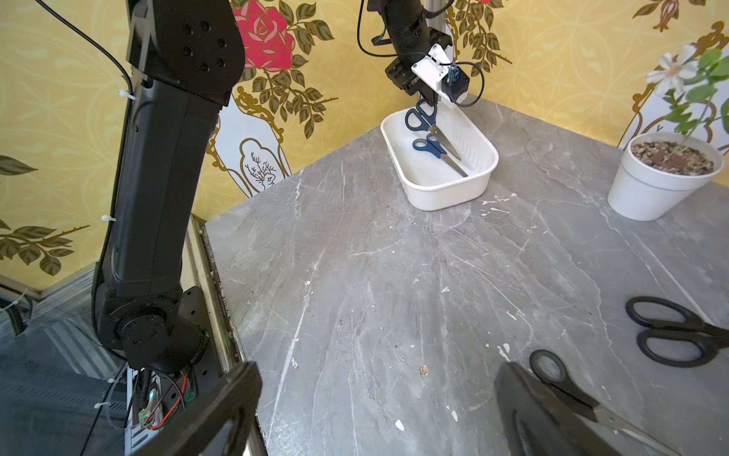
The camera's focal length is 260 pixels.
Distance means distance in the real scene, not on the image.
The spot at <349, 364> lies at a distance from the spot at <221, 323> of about 21.0 centimetres.
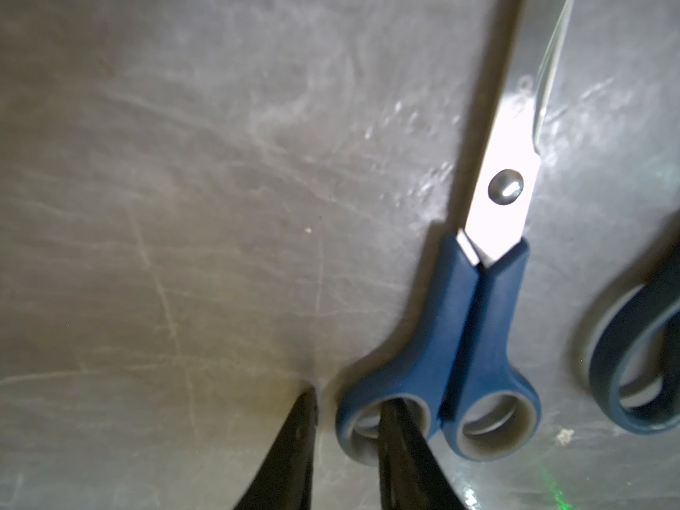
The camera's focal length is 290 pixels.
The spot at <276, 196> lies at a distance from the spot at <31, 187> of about 5.1 centimetres.
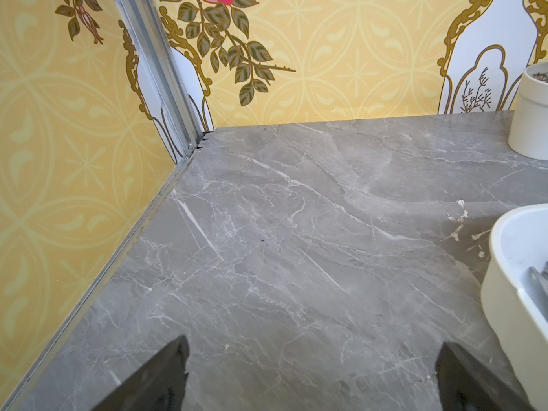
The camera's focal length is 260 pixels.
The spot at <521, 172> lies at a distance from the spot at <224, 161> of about 40.1 centimetres.
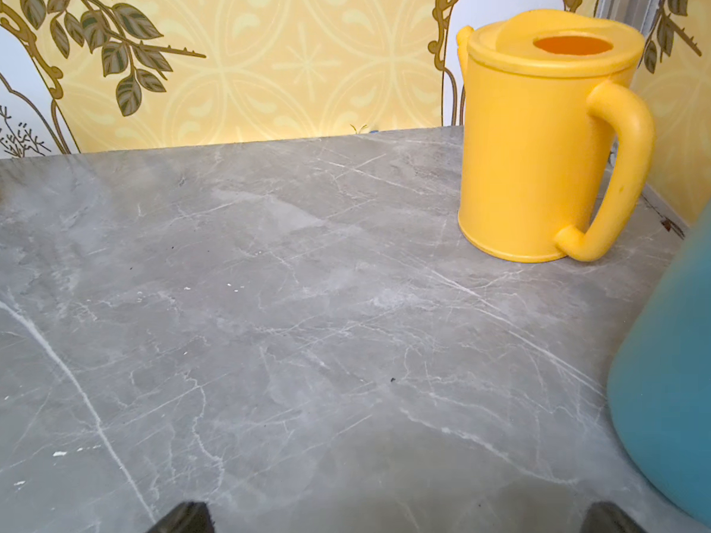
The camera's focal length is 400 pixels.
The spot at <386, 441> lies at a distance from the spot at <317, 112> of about 37.0 centimetres.
